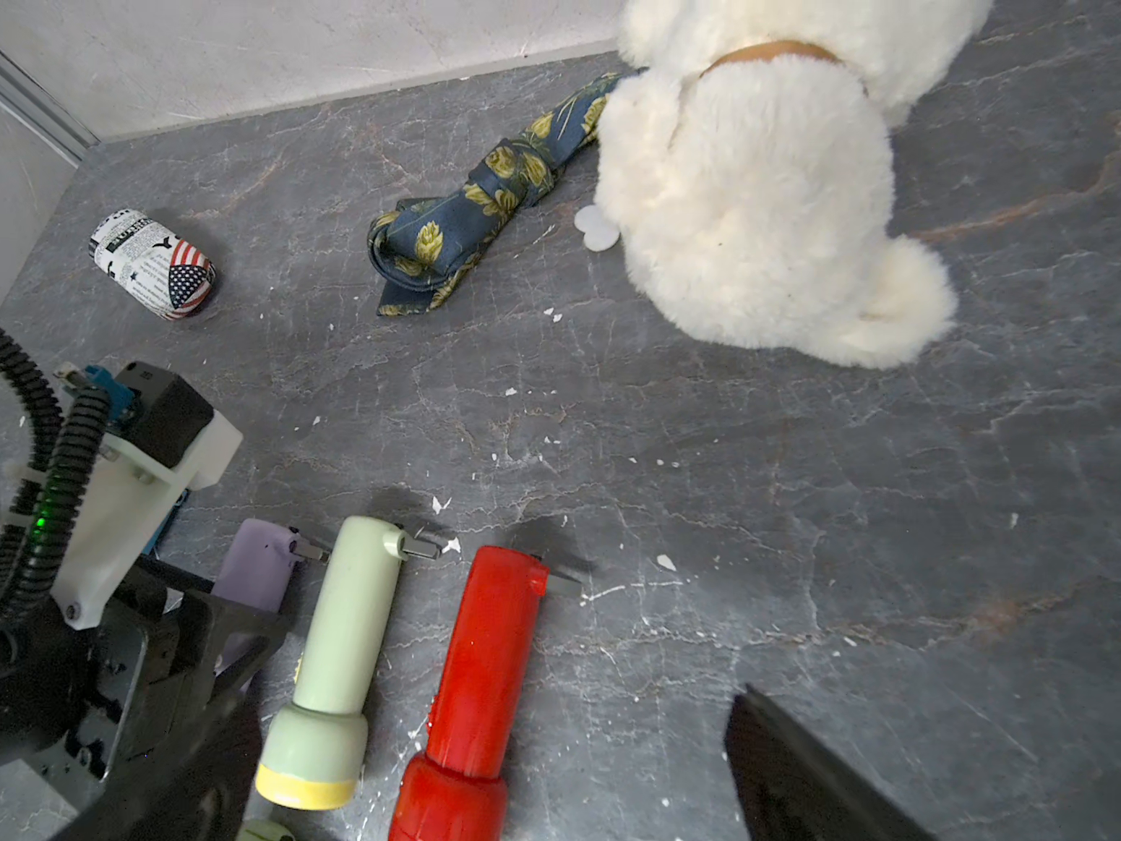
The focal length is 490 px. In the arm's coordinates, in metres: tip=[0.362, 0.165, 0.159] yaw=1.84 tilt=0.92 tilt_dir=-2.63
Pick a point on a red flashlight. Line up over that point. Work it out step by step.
Red flashlight: pixel (449, 811)
Spot straight below the gripper: (598, 687)
Gap right in the image ≈ -0.055 m
Gap up in the image ≈ -0.040 m
Image right, in the arm's axes = (cos(yaw), sin(yaw)) = (cos(1.84), sin(1.84)) = (-0.266, 0.964)
Image up, in the arm's axes = (-sin(yaw), cos(yaw)) = (-0.964, -0.266)
Move = gap right * image right + gap up * image up = -0.055 * (-0.266, 0.964) + (-0.040) * (-0.964, -0.266) = (0.053, -0.042) m
Goal = tip + move = (0.362, 0.165) + (0.053, -0.042) = (0.415, 0.123) m
Distance to move = sqrt(0.053^2 + (-0.042)^2) = 0.068 m
Lined up to begin with (within 0.02 m)? 0.068 >= 0.02, so no
